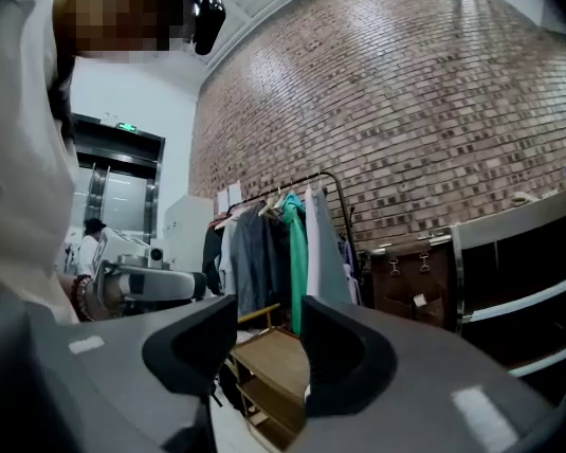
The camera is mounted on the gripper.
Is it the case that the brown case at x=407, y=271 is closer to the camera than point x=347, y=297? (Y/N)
Y

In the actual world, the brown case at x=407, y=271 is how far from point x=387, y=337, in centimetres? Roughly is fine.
Around 58 centimetres.

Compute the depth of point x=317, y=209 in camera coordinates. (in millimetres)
Point x=317, y=209 sits about 674 millimetres away.

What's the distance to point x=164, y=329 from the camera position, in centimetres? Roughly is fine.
5 centimetres, roughly.

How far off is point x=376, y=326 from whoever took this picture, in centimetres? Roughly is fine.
Looks like 5 centimetres.

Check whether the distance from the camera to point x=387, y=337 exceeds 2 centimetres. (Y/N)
Y

